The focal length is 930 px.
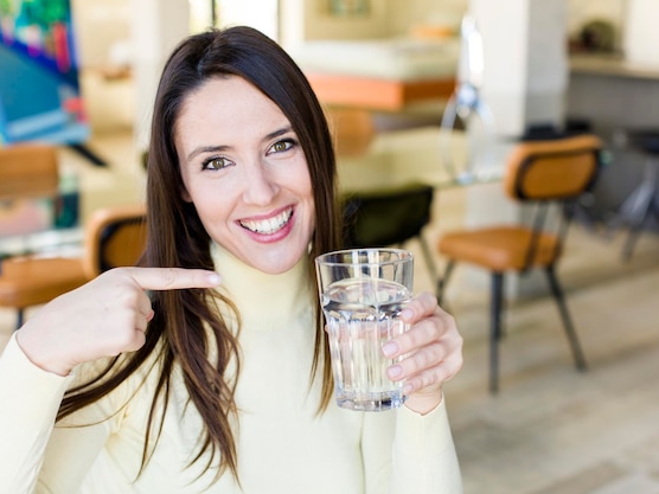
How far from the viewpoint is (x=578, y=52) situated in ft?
22.7

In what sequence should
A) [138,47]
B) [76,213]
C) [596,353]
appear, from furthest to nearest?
[138,47]
[596,353]
[76,213]

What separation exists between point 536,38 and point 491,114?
16.2 inches

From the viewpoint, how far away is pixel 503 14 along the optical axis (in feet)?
14.6

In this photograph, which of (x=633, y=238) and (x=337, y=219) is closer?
(x=337, y=219)

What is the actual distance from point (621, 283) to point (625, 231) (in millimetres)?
1196

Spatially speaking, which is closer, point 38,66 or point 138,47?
point 138,47

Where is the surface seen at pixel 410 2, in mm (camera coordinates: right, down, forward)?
(966, -2905, 11055)

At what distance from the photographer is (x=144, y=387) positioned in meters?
1.13

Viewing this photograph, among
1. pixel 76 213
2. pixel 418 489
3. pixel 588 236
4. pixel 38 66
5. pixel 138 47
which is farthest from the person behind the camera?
pixel 38 66

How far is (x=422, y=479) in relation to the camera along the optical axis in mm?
1125

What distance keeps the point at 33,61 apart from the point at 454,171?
5.49 metres

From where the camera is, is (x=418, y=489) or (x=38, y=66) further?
(x=38, y=66)

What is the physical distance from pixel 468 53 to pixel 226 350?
3432 millimetres

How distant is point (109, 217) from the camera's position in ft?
8.67

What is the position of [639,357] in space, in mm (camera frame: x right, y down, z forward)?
(1284, 457, 3858)

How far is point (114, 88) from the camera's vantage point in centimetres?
937

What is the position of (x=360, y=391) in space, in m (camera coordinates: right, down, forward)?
(0.03, 0.16, 1.02)

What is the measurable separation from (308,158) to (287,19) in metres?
9.89

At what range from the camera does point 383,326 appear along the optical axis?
101 centimetres

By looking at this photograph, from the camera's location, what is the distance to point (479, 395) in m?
3.48

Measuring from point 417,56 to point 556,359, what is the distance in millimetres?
4673

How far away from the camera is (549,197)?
3.48 m
